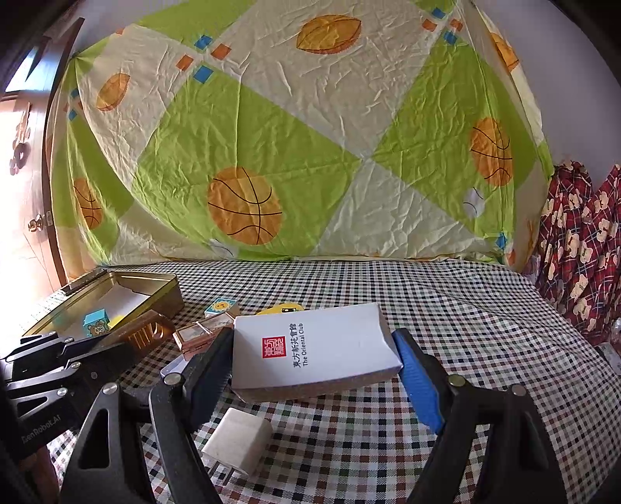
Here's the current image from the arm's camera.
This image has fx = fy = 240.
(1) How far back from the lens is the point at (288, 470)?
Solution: That's 12.3 cm.
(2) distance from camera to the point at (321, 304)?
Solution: About 34.8 cm from the camera.
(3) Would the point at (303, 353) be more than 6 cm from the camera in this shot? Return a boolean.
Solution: true
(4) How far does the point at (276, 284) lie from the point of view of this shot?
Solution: The camera is 41.3 cm from the point at (276, 284).
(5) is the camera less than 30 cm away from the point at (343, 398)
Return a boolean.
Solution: true
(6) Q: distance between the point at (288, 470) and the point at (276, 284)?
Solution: Just about 31.5 cm.
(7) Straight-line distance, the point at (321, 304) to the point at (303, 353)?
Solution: Approximately 24.8 cm.
